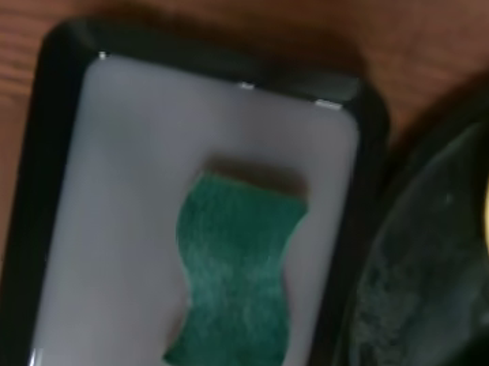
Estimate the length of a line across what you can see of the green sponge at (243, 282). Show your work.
Actual size ~ 5.7 cm
Edges: (185, 274), (285, 289)
Apparent size = sqrt((285 - 185)**2 + (289 - 274)**2) = 101 px
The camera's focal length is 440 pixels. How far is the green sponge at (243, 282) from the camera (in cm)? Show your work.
Depth = focal length * actual size / apparent size = 440 * 5.7 / 101 = 24.8 cm
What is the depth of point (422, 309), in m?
0.28
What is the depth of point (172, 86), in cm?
26.4
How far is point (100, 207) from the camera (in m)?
0.27
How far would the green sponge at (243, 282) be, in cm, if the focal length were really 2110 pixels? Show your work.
Depth = focal length * actual size / apparent size = 2110 * 5.7 / 101 = 119.1 cm
